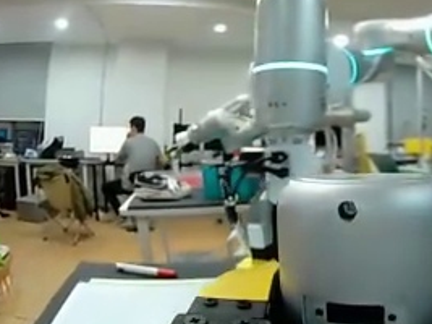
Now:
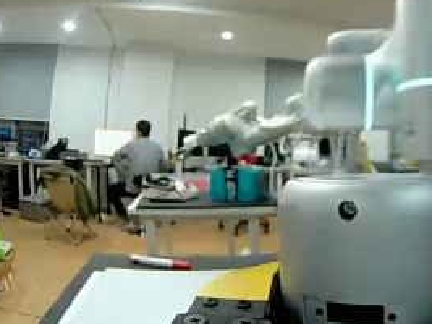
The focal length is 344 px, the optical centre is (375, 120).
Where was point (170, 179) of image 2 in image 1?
[162, 177]
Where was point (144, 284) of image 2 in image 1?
[128, 294]
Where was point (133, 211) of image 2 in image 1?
[125, 212]
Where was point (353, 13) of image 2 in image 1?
[347, 2]
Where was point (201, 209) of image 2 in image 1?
[194, 208]
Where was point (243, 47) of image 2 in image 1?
[236, 39]
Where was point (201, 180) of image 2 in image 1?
[194, 177]
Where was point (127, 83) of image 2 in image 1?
[120, 79]
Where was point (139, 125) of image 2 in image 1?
[134, 121]
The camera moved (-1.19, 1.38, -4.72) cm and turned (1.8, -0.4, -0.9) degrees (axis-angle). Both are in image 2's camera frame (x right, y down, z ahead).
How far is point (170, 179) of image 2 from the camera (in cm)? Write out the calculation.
Same point in image 1: (162, 177)
Lens distortion: too large to triangulate
Depth ≈ 151.3 cm
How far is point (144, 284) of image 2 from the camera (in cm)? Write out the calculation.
Same point in image 1: (128, 294)
Lens distortion: too large to triangulate
Depth ≈ 44.5 cm
